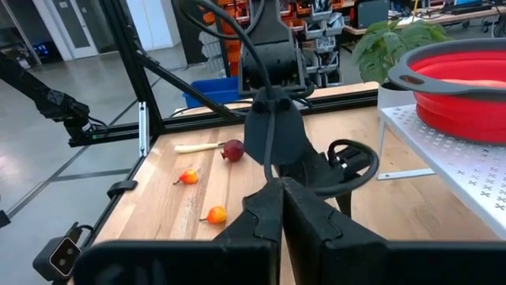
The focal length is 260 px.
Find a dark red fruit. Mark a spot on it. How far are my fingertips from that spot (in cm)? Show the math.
Where the fingertips would meet: at (278, 187), depth ≈ 10.9 cm
Dark red fruit: at (232, 153), depth ≈ 56.2 cm
Forward = object depth - fingertip depth = 56.2 - 10.9 = 45.3 cm
Right of the fingertips ≈ -5.6 cm
Down from the fingertips ≈ 0.2 cm
Total distance = √(forward² + right² + down²) = √(45.3² + (-5.6)² + 0.2²) = 45.6 cm
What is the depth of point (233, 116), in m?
0.730
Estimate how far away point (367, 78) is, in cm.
56.0
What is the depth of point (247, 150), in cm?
24.8
